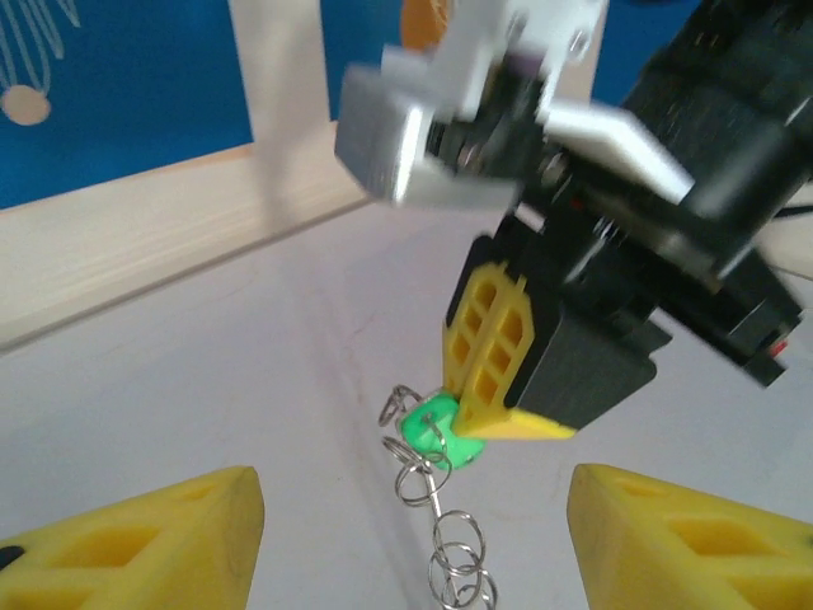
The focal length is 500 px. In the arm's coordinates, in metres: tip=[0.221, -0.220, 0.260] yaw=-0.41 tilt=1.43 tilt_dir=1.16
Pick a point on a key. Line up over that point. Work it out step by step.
Key: at (438, 428)
Spot straight below the gripper: below the picture
Gap right in the picture ≈ 0.008 m
Gap up in the picture ≈ 0.064 m
Picture right, in the arm's axes = (cos(yaw), sin(yaw)) = (cos(-0.41), sin(-0.41)) = (0.917, -0.399)
Picture up, in the arm's axes = (-sin(yaw), cos(yaw)) = (0.399, 0.917)
Move = gap right · picture right + gap up · picture up = 0.008 · (0.917, -0.399) + 0.064 · (0.399, 0.917) = (0.033, 0.055) m
Goal = tip + move = (0.221, -0.220) + (0.033, 0.055) = (0.254, -0.165) m
Distance to move = √(0.033² + 0.055²) = 0.064 m
Lined up already (within 0.02 m)? 0.064 ≥ 0.02, so no
